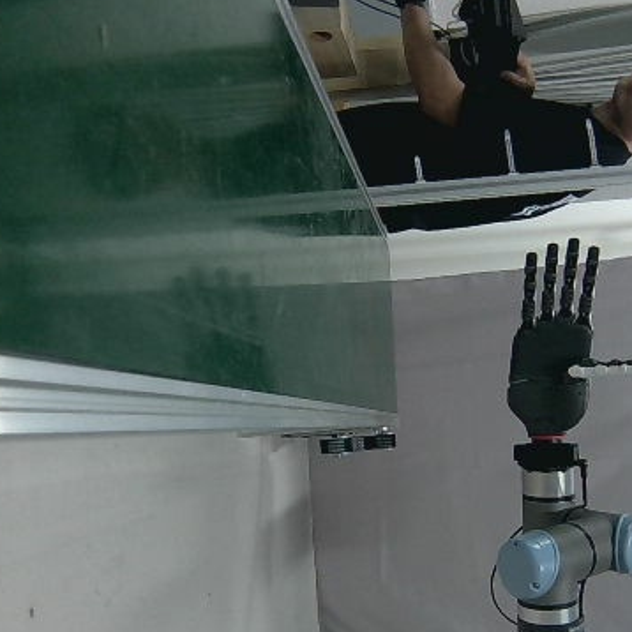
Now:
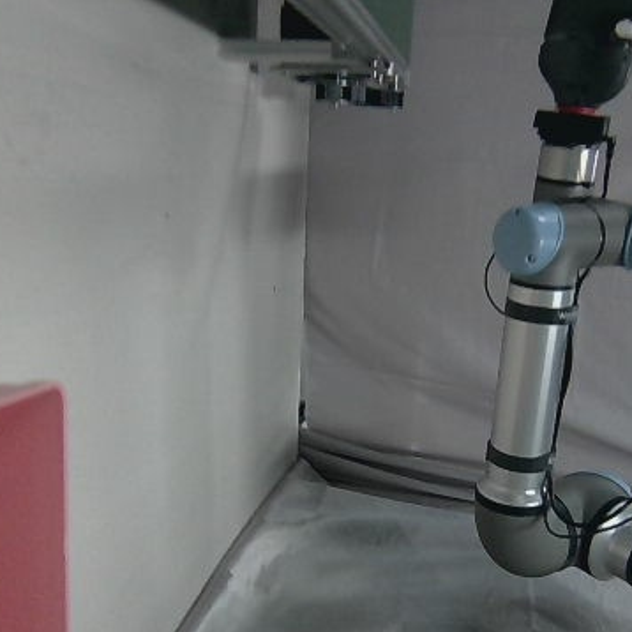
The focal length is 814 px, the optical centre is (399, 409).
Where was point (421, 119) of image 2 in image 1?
[409, 444]
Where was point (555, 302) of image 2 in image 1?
[563, 619]
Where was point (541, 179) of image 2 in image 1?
[526, 497]
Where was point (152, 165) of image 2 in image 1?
[196, 556]
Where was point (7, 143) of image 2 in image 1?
[97, 595]
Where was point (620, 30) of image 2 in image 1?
[572, 372]
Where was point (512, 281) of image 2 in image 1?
[521, 604]
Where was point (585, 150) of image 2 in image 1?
[561, 473]
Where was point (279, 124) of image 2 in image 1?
[286, 469]
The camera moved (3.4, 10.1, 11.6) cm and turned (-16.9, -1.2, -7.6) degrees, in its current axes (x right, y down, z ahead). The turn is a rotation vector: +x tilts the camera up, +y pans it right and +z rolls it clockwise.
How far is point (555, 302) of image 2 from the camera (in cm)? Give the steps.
In image 1: (563, 619)
Lens distortion: small
Corrected for the turn = (563, 619) rotated by (16.9, 1.2, 7.6) degrees = (562, 396)
Parallax in y = 396 − 302 = 94 px
Pixels from centre = 396 − 409 = -13 px
Depth = (focal length × move down − pixels from centre × move ahead) ÷ parallax = (814 × 10.1 − (-13) × 11.6) ÷ 94 = (8221.4 − (-150.8)) ÷ 94 = 8372.2 ÷ 94 = 89.1 cm
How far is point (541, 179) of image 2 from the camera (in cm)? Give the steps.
In image 1: (526, 497)
Lens distortion: small
Corrected for the turn = (526, 497) rotated by (16.9, 1.2, 7.6) degrees = (548, 273)
Parallax in y = 273 − 179 = 94 px
Pixels from centre = 273 − 409 = -136 px
Depth = (focal length × move down − pixels from centre × move ahead) ÷ parallax = (814 × 10.1 − (-136) × 11.6) ÷ 94 = (8221.4 − (-1577.6)) ÷ 94 = 9799 ÷ 94 = 104.2 cm
